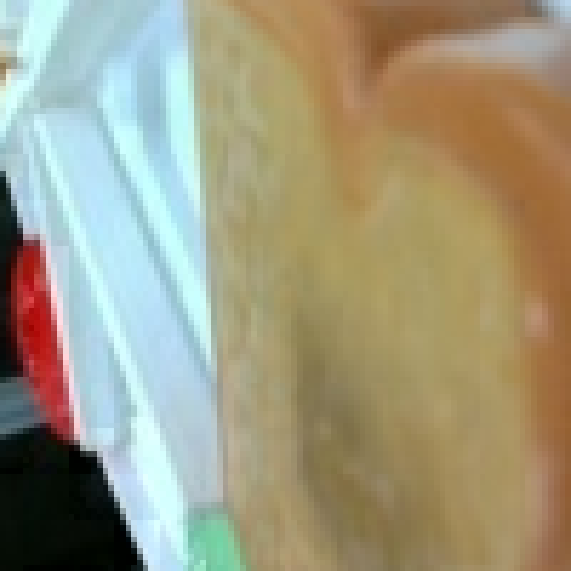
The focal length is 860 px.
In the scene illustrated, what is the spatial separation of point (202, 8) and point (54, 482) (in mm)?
744

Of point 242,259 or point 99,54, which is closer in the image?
point 242,259

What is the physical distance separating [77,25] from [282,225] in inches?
2.93

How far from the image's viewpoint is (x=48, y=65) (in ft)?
0.469

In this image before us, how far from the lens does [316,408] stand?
0.205 feet

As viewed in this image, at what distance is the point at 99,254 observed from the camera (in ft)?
0.472

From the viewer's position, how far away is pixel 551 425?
0.096 feet

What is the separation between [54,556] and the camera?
79.6 cm

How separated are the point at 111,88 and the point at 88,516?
0.705m

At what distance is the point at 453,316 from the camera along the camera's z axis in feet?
0.118

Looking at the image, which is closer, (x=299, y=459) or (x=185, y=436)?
(x=299, y=459)

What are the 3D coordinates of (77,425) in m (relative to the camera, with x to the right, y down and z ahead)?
(-0.050, 0.033, 0.207)

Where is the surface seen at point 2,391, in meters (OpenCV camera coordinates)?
(-0.182, 0.068, 0.565)

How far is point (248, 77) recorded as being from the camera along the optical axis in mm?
68

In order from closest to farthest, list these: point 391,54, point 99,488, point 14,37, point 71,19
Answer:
point 391,54, point 71,19, point 14,37, point 99,488

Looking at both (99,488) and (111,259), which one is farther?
(99,488)

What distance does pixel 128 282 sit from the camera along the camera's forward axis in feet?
0.465

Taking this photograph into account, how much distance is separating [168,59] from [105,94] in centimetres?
1.8

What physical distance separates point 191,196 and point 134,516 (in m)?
0.129

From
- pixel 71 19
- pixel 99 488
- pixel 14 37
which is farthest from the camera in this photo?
pixel 99 488

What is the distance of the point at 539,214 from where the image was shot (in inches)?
1.13

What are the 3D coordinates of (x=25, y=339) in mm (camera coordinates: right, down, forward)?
(-83, 17, 279)

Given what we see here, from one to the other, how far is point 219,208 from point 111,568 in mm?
803
